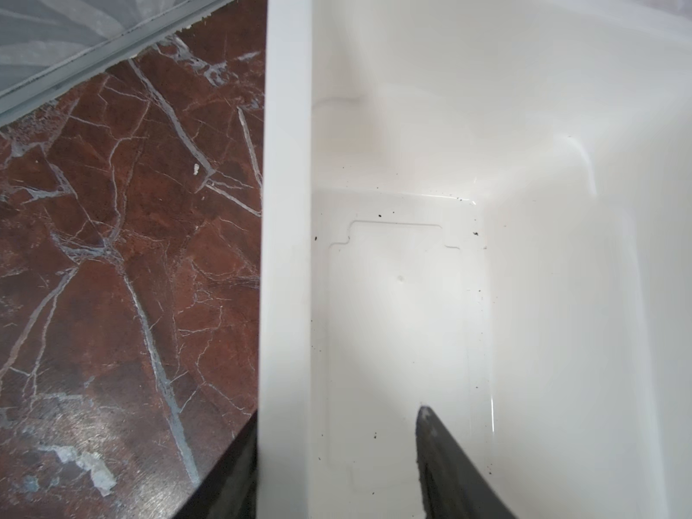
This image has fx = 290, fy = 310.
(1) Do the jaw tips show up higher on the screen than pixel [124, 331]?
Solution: No
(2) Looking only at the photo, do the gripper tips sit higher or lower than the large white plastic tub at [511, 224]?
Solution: Lower
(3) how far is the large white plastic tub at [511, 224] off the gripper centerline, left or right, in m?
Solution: Right by 0.153 m
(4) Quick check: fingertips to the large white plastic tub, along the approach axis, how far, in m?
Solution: 0.182 m
